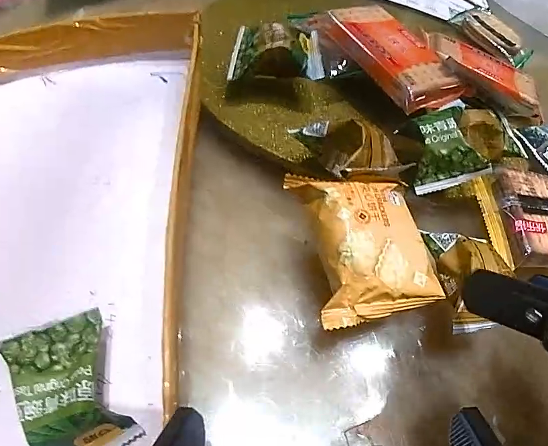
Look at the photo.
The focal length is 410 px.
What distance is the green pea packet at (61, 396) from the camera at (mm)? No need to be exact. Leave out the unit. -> 131
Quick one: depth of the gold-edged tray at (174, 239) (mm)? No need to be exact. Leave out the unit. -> 160
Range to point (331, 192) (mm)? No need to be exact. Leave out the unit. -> 190
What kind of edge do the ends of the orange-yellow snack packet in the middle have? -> Zigzag, crimped edges
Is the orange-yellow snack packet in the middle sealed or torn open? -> Sealed
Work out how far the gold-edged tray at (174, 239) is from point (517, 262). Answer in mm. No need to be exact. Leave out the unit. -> 186
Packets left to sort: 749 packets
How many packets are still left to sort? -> There are 749 packets left to sort.
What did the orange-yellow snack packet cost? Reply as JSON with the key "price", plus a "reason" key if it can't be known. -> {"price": null, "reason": "The photo doesn't show what the packet cost."}
